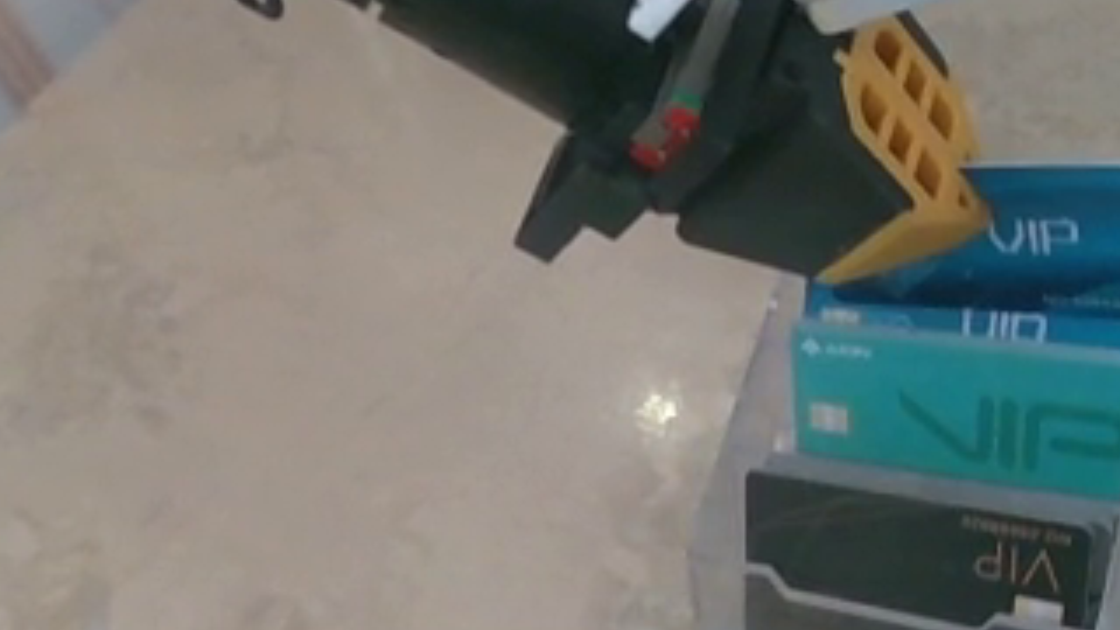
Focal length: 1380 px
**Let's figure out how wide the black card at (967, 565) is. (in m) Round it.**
0.03 m.

